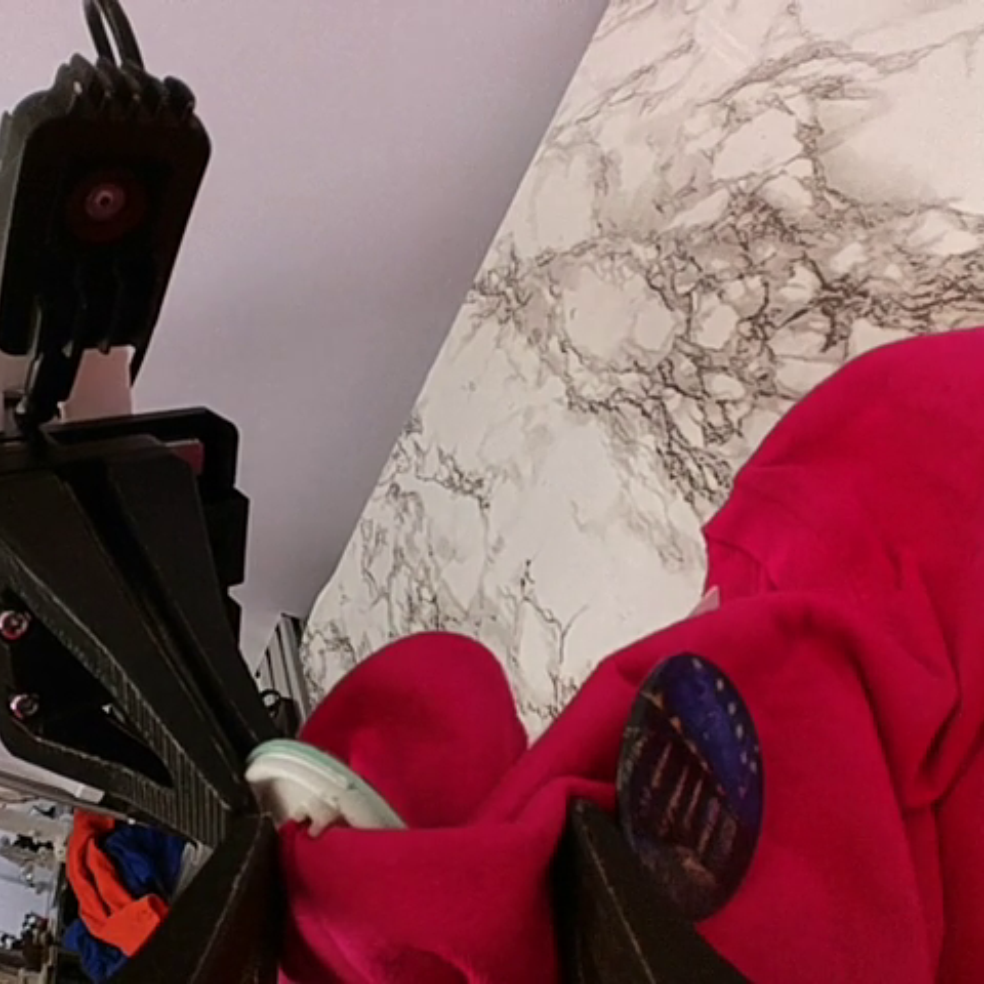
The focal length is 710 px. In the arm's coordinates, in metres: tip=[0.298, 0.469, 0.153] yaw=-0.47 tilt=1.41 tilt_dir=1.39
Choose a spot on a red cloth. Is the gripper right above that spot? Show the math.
Red cloth: pixel (917, 599)
Spot straight below the gripper: (860, 861)
Offset right in the image ≈ 0.048 m
Offset up in the image ≈ 0.054 m
Image right, in the arm's axes = (cos(yaw), sin(yaw)) = (cos(-0.47), sin(-0.47)) = (0.892, -0.453)
Image up, in the arm's axes = (-sin(yaw), cos(yaw)) = (0.453, 0.892)
Move = offset right × image right + offset up × image up = 0.048 × (0.892, -0.453) + 0.054 × (0.453, 0.892) = (0.067, 0.026) m
Target = tip + move = (0.298, 0.469) + (0.067, 0.026) = (0.365, 0.495) m
Distance to move = √(0.067² + 0.026²) = 0.072 m
Lined up (within 0.02 m)? 0.072 ≥ 0.02, so no
